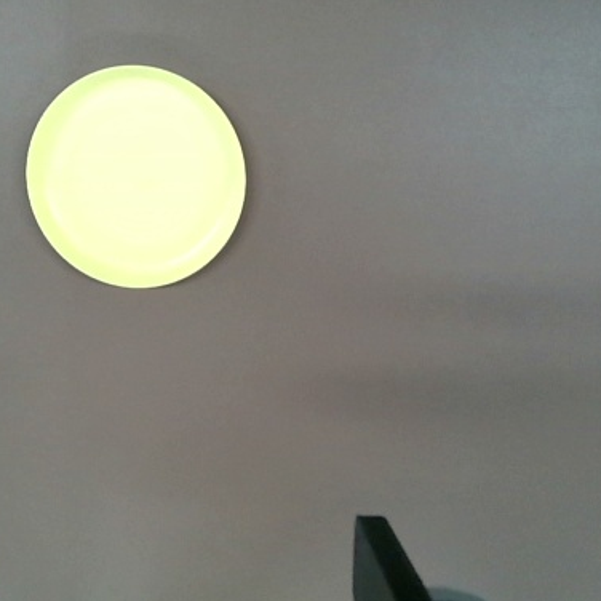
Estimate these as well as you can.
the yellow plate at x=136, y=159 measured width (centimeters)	18
